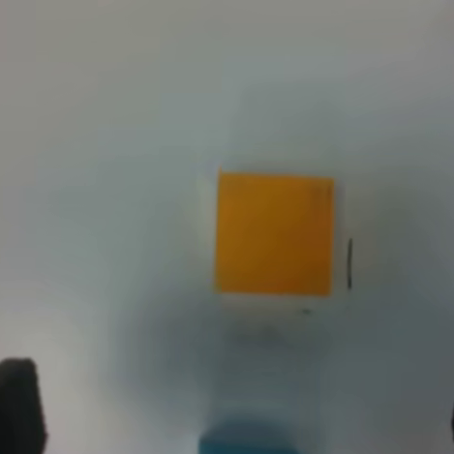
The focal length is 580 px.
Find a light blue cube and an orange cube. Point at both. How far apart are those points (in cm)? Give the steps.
Light blue cube: at (248, 450), depth ≈ 22.1 cm
Orange cube: at (276, 232), depth ≈ 19.2 cm
Gap across the image ≈ 8.2 cm
Depth gap = 22.1 − 19.2 = 2.9 cm
Straight-line distance = √(gap across the image² + depth gap²) = √(8.2² + 2.9²) = 8.7 cm
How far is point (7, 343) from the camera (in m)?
0.221
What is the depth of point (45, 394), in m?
0.220
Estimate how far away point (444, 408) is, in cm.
22.4
